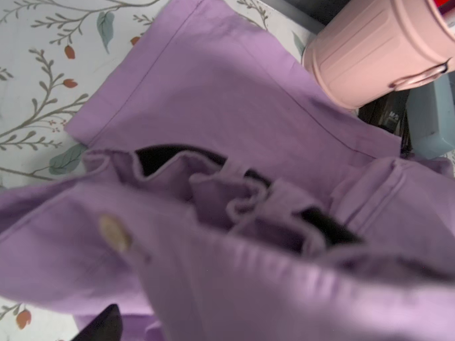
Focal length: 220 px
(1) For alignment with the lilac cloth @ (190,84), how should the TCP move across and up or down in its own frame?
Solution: Left by 2.9 centimetres / up by 7.6 centimetres
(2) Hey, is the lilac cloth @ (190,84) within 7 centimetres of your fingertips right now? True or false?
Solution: False
